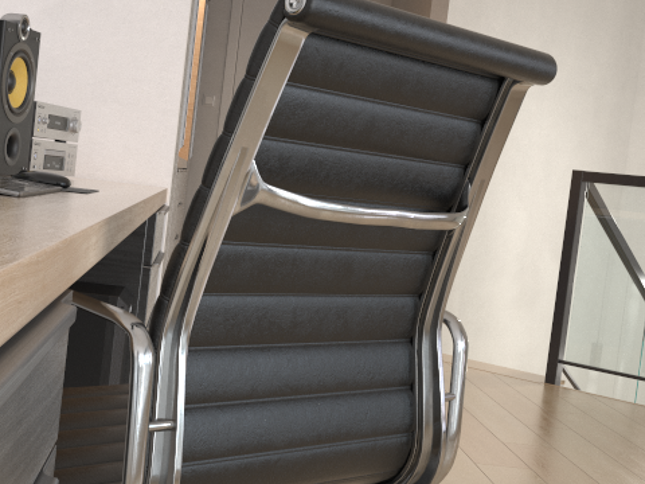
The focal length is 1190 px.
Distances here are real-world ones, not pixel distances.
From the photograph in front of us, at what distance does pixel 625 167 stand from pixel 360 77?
7172mm

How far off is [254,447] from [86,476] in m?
0.21

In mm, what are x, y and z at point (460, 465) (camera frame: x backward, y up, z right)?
(-3707, -685, 418)

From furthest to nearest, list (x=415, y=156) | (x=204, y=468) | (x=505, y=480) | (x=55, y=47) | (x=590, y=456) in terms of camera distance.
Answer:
(x=590, y=456) → (x=505, y=480) → (x=55, y=47) → (x=415, y=156) → (x=204, y=468)

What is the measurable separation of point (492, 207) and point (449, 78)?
5633 mm

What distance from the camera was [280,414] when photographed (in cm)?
133

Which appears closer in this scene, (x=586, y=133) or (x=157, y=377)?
(x=157, y=377)

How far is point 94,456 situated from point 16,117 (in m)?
1.31

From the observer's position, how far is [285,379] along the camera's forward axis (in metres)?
1.34

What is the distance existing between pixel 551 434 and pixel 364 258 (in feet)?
10.5

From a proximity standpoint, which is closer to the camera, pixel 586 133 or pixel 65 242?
pixel 65 242

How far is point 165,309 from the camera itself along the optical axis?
1169 mm

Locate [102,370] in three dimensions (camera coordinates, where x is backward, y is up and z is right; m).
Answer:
(-2.47, -0.27, -0.46)

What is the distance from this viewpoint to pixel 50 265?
77 centimetres

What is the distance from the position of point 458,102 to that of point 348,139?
180 mm

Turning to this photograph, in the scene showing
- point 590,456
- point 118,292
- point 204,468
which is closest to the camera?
point 204,468

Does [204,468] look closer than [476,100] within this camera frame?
Yes

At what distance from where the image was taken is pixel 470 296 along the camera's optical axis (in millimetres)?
6877

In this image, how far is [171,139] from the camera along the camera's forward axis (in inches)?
130

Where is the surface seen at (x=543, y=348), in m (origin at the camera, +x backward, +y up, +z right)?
(-7.60, -0.67, 1.37)

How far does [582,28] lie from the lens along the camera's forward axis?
7473mm

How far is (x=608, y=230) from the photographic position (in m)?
5.58

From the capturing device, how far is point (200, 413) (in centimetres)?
123
